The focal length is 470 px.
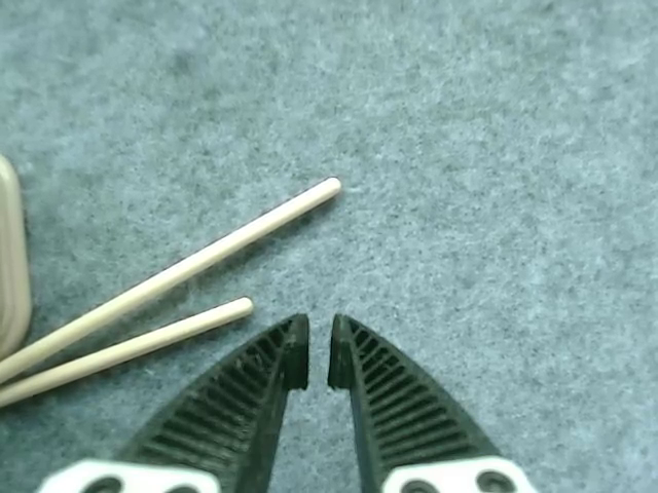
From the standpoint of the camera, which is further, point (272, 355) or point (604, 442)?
point (604, 442)

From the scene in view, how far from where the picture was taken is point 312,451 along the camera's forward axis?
0.685ft

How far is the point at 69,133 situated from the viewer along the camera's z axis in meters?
0.23

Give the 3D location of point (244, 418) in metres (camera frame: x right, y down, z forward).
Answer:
(-0.016, 0.035, 0.093)

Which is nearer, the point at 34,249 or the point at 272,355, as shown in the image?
the point at 272,355

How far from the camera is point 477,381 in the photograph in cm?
21.5

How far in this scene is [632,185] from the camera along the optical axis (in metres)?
0.23

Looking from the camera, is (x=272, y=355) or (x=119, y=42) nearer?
(x=272, y=355)

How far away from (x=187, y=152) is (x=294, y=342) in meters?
0.14

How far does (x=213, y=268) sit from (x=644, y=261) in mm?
206

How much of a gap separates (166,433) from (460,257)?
169 millimetres

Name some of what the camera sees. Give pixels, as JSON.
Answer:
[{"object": "basket", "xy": [8, 247]}]

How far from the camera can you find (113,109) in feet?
0.75

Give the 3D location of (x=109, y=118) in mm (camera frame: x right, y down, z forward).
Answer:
(-104, -59, 227)

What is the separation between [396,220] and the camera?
0.738 ft

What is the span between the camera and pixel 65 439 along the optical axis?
0.677ft

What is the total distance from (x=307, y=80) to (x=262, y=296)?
4.28 inches

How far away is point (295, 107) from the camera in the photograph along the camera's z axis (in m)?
0.23
